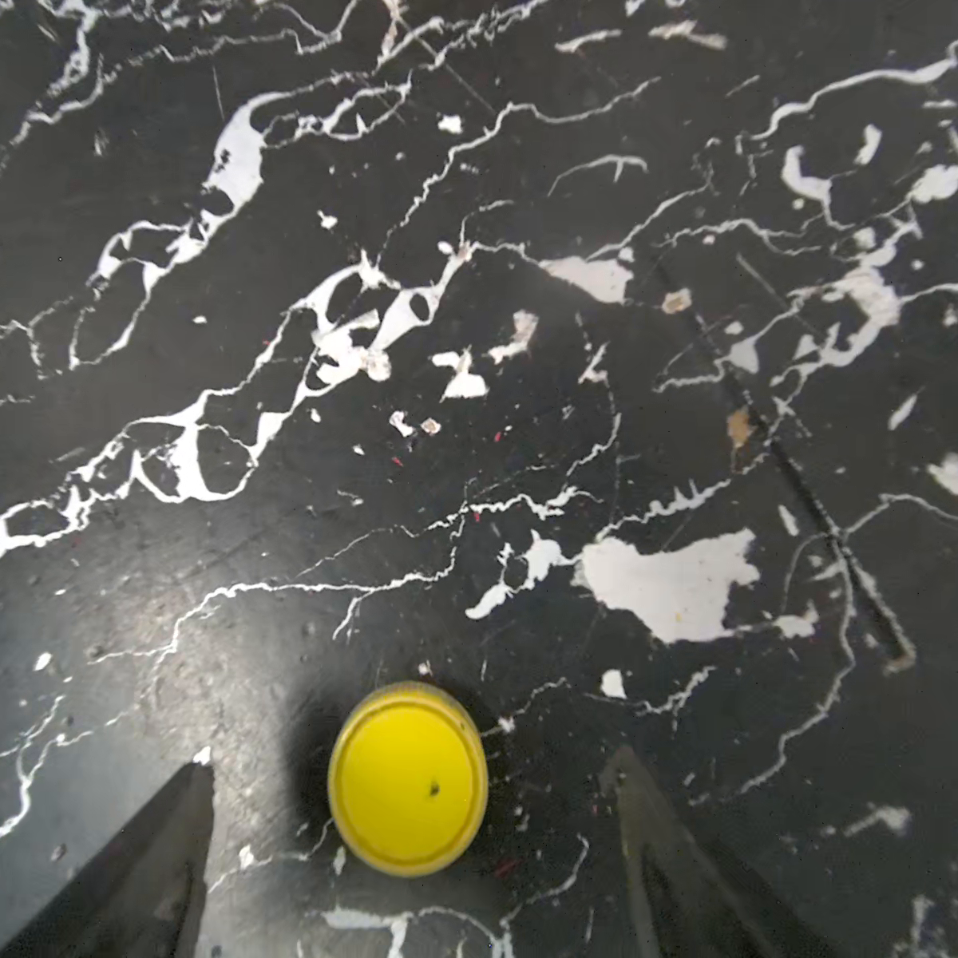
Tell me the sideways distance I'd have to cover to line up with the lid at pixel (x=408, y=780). Approximately 3 mm left.
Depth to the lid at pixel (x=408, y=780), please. Around 109 mm.
